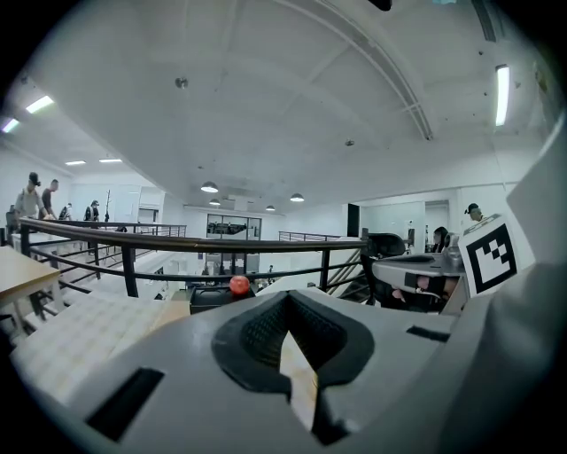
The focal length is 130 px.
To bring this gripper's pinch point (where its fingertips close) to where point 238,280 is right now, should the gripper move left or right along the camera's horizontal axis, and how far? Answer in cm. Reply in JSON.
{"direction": "left", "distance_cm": 19.5}

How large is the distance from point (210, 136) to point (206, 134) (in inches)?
5.21

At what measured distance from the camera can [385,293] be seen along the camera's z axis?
744mm

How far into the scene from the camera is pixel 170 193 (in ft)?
13.09

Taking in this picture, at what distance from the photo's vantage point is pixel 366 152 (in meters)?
3.49

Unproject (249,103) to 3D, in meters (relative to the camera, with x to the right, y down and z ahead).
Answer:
(-0.729, -2.492, 2.122)

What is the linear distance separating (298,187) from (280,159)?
76.08 inches

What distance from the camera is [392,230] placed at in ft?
13.46

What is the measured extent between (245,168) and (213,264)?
555.0 centimetres

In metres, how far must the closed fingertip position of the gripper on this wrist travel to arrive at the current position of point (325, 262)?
1.07

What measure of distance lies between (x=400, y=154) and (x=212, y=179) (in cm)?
646.0

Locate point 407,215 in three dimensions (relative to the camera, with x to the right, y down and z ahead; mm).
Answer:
(4307, -366, 3768)

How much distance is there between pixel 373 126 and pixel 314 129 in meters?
1.46

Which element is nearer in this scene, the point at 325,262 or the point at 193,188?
the point at 325,262

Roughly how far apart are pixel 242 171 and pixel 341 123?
3641 mm

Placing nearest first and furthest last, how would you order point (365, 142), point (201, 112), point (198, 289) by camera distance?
point (198, 289) → point (201, 112) → point (365, 142)

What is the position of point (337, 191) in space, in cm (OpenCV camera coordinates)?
(186.4, -123.4, 455.8)

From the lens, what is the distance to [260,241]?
0.85 metres

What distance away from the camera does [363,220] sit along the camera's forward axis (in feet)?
16.47

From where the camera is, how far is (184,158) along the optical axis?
3332 millimetres

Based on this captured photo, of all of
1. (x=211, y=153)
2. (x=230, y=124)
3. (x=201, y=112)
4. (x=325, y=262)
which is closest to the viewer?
(x=325, y=262)

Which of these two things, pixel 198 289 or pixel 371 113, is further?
pixel 371 113

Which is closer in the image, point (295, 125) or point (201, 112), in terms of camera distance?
point (201, 112)

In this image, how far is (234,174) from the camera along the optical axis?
4802mm

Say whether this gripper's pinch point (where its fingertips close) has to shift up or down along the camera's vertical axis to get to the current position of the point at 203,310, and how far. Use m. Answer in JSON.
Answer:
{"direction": "down", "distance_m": 0.237}

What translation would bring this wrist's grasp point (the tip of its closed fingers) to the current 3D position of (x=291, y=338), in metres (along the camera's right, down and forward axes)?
(0.011, 0.307, 0.242)

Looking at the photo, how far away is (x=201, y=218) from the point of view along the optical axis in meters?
5.96
